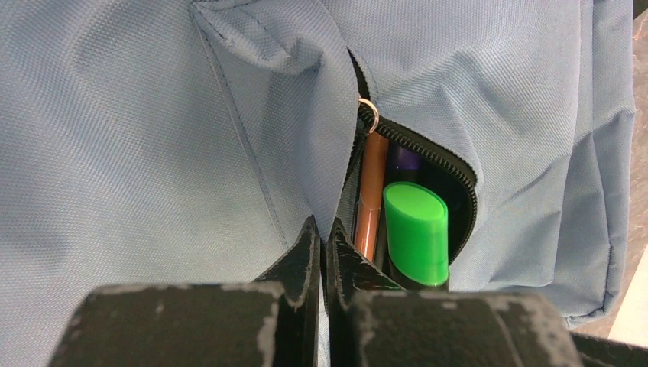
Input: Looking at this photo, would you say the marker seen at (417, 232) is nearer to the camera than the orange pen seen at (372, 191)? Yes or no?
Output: Yes.
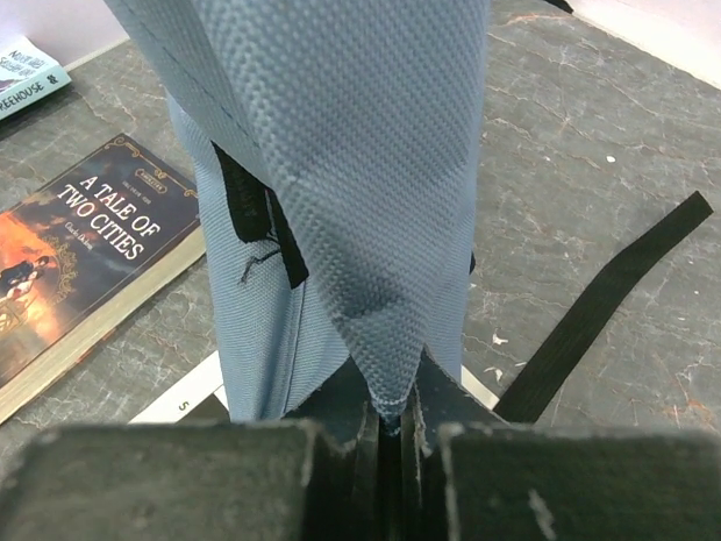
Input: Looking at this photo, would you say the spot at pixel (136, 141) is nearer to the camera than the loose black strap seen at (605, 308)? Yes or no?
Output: No.
